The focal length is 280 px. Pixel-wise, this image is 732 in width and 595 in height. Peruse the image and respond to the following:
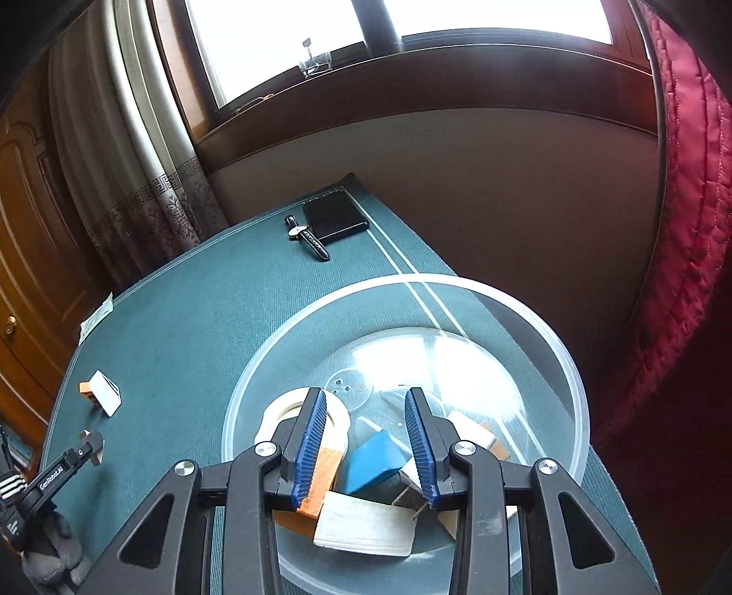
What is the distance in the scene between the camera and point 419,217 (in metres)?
0.526

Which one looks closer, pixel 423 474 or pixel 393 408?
pixel 423 474

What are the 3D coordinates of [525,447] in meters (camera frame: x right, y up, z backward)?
(0.097, -0.077, -0.141)

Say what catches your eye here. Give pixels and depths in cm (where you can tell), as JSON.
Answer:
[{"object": "wristwatch", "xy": [309, 238], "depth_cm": 34.9}, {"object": "orange block", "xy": [320, 476], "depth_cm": 12.8}, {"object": "black case", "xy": [334, 215], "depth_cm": 39.9}, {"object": "blue block", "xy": [375, 462], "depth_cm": 13.4}, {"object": "clear plastic bowl", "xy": [537, 323]}, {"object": "white block", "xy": [366, 522], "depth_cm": 11.3}]

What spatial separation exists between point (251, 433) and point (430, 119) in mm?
499

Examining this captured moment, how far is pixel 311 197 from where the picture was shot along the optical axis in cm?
51.1

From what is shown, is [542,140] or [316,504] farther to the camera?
[542,140]

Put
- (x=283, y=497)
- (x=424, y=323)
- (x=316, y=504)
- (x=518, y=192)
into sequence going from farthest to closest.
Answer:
(x=518, y=192) > (x=424, y=323) > (x=316, y=504) > (x=283, y=497)

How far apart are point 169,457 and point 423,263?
0.318 meters

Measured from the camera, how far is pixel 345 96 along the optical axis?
1.277ft

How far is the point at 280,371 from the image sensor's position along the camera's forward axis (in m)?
0.208

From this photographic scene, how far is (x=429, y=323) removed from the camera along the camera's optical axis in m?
0.228

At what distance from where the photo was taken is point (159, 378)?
0.264 metres

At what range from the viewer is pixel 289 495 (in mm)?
63

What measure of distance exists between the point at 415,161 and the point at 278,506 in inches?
20.65

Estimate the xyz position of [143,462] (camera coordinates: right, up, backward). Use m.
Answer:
(-0.223, -0.140, -0.187)

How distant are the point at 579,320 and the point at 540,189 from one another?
32.2cm

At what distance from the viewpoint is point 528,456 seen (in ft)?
0.449
